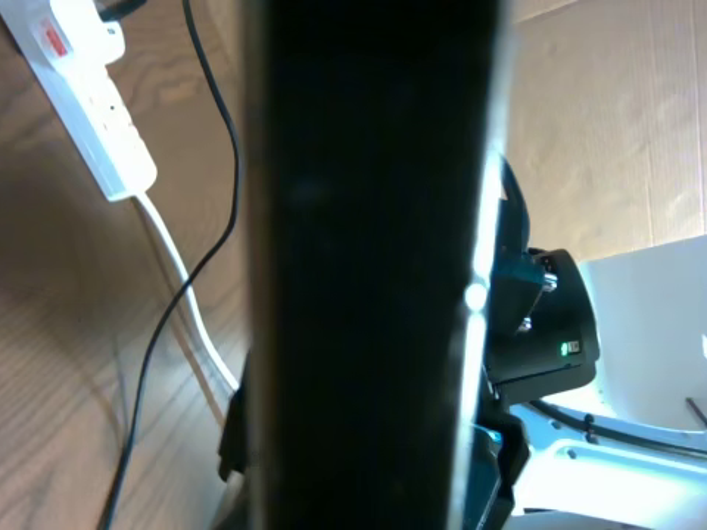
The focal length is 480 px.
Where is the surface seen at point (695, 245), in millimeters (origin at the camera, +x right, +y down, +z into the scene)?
(2369, -138, 3310)

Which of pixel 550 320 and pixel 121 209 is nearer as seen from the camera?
pixel 550 320

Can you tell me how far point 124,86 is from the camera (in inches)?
18.20

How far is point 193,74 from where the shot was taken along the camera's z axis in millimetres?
615

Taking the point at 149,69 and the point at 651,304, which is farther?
the point at 651,304

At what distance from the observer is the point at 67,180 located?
1.186 ft

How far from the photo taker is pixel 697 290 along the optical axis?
3.427 m

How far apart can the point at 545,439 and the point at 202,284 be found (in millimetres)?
365

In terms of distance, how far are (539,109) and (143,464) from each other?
0.691 metres

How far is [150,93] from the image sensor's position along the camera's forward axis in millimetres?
503

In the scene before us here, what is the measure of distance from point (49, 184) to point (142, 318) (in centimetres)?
12.8

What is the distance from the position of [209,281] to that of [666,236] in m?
0.716

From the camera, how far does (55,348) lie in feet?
1.034

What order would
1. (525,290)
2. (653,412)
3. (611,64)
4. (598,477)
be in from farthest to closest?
1. (653,412)
2. (611,64)
3. (598,477)
4. (525,290)

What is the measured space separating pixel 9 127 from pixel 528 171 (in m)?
0.683

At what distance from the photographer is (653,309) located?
138.87 inches

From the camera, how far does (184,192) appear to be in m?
0.522

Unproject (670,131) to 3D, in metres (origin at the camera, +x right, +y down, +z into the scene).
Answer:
(0.471, -0.198, 0.710)

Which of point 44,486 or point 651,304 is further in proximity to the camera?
point 651,304

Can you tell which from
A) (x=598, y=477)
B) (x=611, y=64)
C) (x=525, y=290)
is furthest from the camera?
(x=611, y=64)

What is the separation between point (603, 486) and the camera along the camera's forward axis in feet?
0.925

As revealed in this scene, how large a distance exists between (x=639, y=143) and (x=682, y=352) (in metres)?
3.656

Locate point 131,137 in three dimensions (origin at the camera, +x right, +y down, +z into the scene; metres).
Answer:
(-0.192, -0.110, 0.410)
